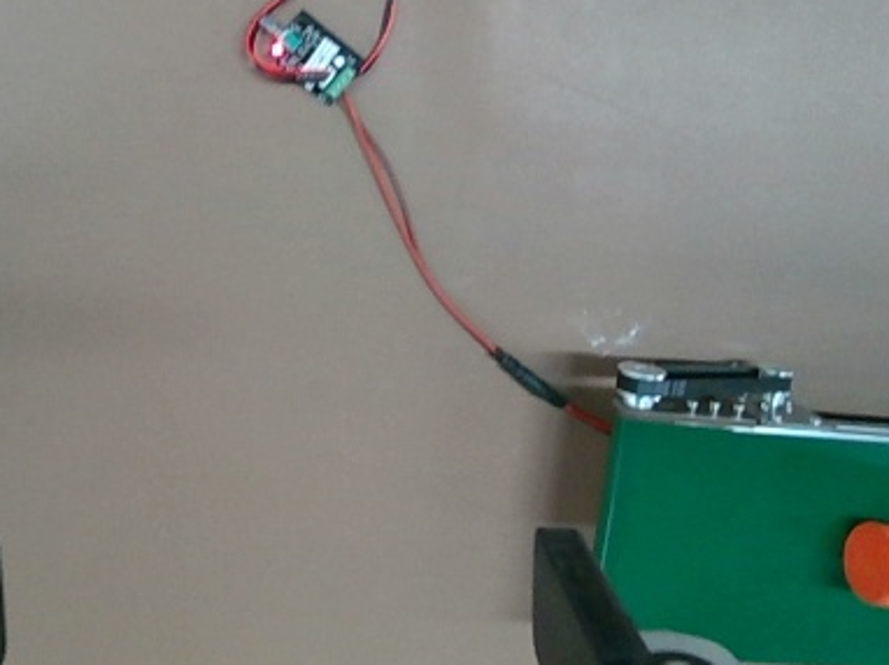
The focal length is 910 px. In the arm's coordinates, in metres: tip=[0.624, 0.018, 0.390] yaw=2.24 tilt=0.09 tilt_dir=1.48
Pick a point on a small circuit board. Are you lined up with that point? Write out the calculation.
Small circuit board: pixel (313, 56)
Spot straight below the gripper: (272, 218)
Error right in the picture ≈ 0.026 m
Error up in the picture ≈ 0.098 m
Picture right, in the arm's axes = (cos(yaw), sin(yaw)) = (cos(2.24), sin(2.24)) = (-0.620, 0.784)
Picture up, in the arm's axes = (-sin(yaw), cos(yaw)) = (-0.784, -0.620)
Move = error right × picture right + error up × picture up = 0.026 × (-0.620, 0.784) + 0.098 × (-0.784, -0.620) = (-0.093, -0.040) m
Target = tip + move = (0.624, 0.018) + (-0.093, -0.040) = (0.531, -0.022) m
Distance to move = √((-0.093)² + (-0.040)²) = 0.101 m
Lined up (within 0.02 m)? 0.101 ≥ 0.02, so no
